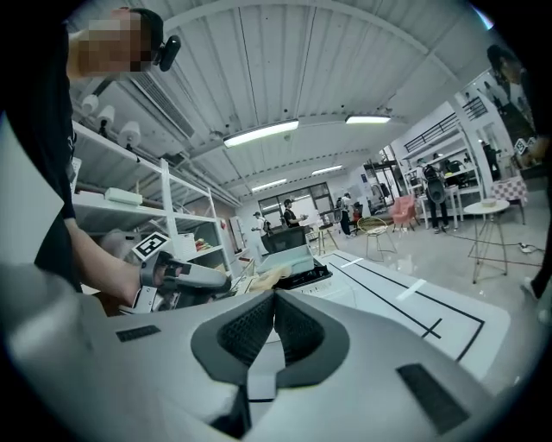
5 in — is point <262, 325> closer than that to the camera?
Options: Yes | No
Yes

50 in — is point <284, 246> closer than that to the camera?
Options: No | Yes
No

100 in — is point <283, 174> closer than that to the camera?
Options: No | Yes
No

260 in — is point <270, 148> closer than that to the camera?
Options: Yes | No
Yes

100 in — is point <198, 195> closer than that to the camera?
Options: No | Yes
Yes

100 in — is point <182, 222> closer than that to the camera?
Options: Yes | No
Yes

